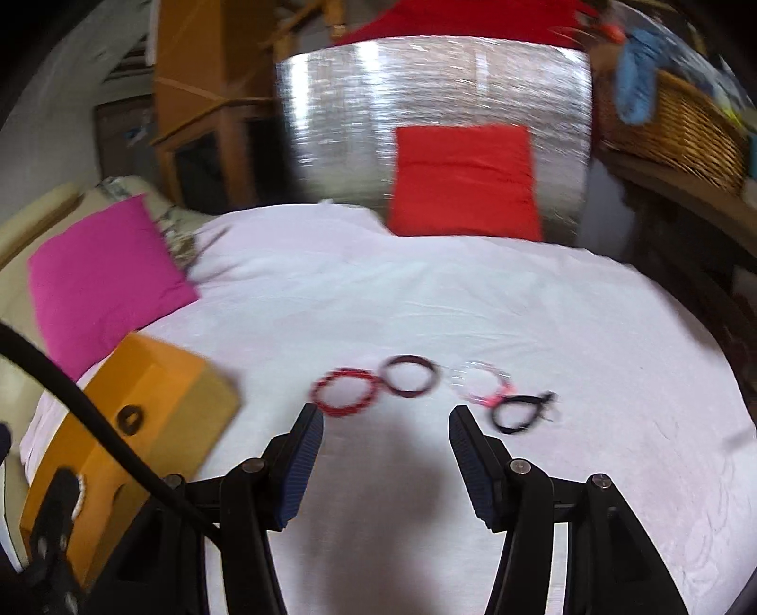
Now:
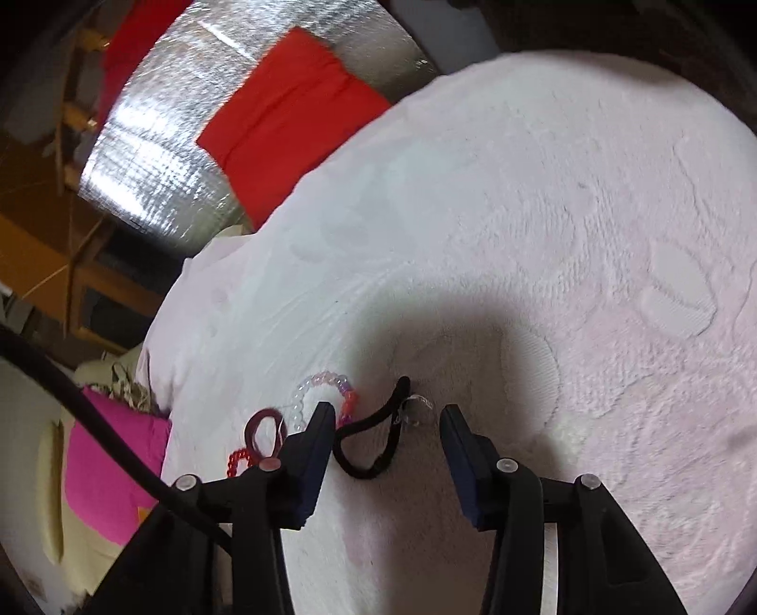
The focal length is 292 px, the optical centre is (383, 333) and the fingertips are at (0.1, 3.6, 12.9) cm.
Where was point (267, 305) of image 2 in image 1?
[421, 296]
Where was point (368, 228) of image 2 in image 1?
[531, 312]
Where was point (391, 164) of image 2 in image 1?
[549, 286]
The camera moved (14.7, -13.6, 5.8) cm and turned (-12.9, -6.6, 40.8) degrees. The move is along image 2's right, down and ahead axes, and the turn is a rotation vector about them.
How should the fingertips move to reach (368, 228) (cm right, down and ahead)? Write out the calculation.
In image 1: (531, 312)
Lens distortion: too large to triangulate
Depth by eye ≈ 23.8 cm
Right of the camera ≈ -1.2 cm
Down from the camera ≈ -9.0 cm
From the fingertips = (right, down, depth) - fingertips = (-1.2, -9.0, 23.8) - (0.1, 3.6, 12.9) = (-1.3, -12.6, 10.9) cm
Between the fingers? no
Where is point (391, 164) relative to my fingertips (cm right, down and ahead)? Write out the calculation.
In image 1: (549, 286)
Lens distortion: too large to triangulate
Depth by eye ≈ 26.5 cm
Right of the camera ≈ 0.9 cm
Down from the camera ≈ -17.4 cm
From the fingertips = (right, down, depth) - fingertips = (0.9, -17.4, 26.5) - (0.1, 3.6, 12.9) = (0.8, -21.0, 13.6) cm
Between the fingers? no
